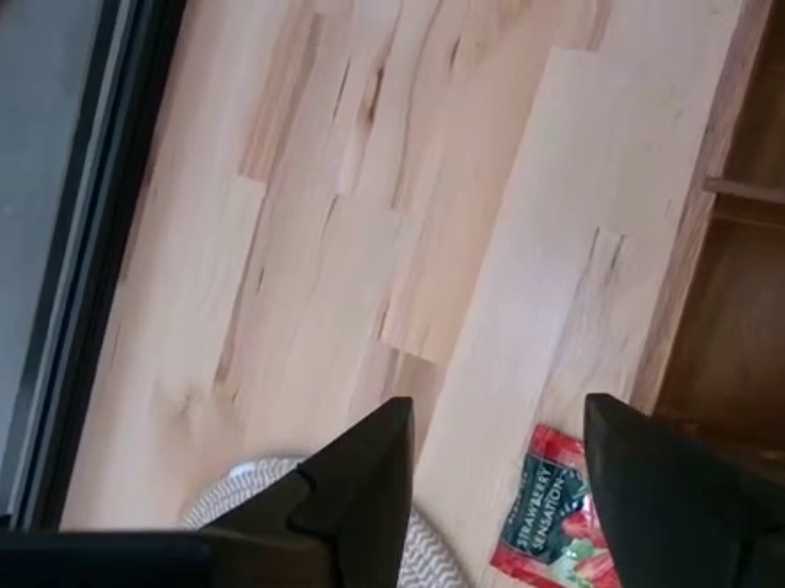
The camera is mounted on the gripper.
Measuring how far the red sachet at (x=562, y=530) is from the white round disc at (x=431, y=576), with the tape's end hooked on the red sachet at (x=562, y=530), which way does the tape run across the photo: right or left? left
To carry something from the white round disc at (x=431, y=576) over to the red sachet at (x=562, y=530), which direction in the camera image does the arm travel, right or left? right
